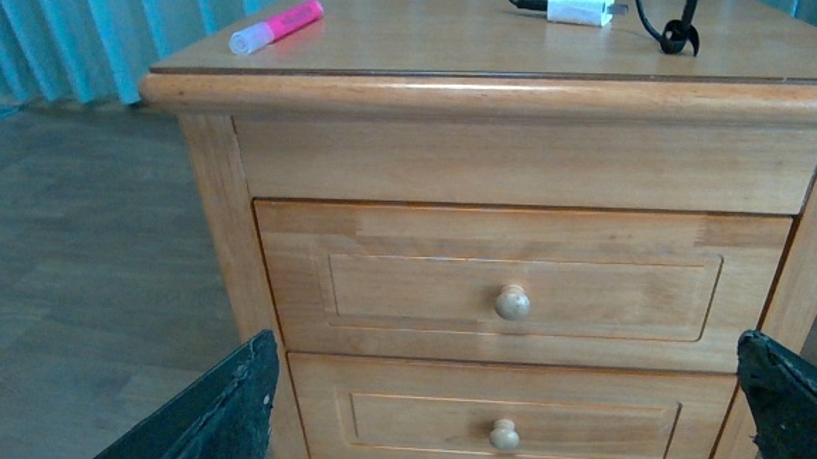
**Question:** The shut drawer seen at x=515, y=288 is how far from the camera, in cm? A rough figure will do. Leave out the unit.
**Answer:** 41

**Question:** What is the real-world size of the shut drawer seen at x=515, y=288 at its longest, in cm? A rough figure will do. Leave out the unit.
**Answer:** 36

